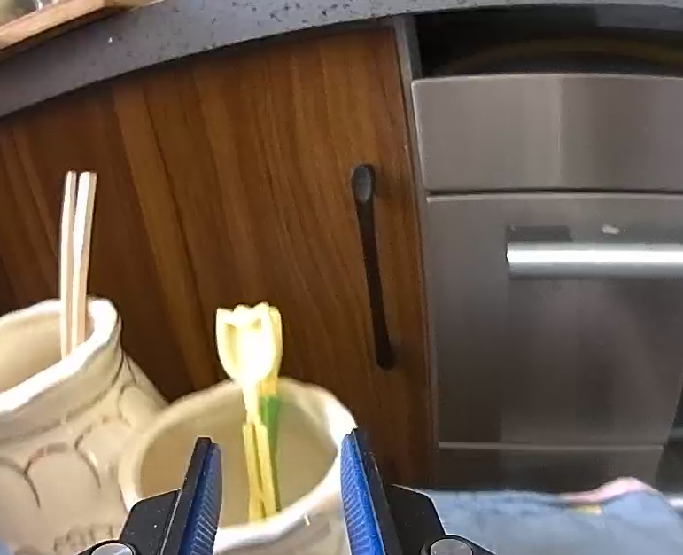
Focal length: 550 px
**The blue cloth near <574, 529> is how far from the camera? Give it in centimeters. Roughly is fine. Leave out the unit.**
24

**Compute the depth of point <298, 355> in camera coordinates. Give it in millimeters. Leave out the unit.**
440

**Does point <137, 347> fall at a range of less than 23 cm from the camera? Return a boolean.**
False

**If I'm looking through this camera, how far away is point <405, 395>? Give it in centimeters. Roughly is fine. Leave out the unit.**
43

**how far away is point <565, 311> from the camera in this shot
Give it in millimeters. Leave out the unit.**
365

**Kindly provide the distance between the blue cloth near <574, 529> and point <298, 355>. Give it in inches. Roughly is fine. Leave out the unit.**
10

